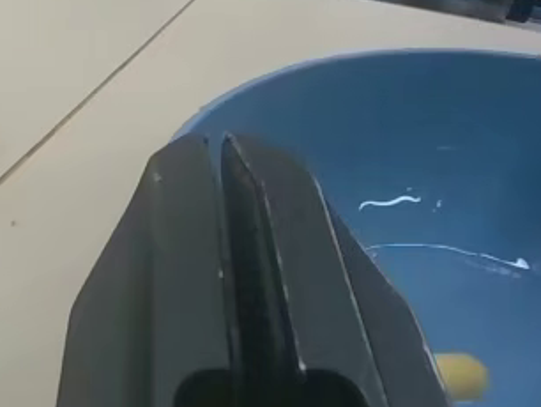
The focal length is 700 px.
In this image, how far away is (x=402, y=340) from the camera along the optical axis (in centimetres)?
6.6

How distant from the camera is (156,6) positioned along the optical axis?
650 millimetres

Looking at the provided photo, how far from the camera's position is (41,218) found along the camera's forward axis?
404mm

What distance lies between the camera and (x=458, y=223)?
0.24 meters

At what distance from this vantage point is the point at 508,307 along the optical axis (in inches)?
8.62

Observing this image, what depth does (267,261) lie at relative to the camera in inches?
2.69

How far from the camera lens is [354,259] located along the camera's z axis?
71 mm

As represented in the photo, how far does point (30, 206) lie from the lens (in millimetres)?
411

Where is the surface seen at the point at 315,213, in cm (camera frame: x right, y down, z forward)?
(0.4, 0.1, 7.3)

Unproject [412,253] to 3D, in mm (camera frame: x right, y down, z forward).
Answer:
(45, 16, 237)

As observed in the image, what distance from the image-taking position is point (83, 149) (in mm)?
459

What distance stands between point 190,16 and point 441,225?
0.44 meters

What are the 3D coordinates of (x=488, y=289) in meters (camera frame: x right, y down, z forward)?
(0.064, 0.025, 0.224)
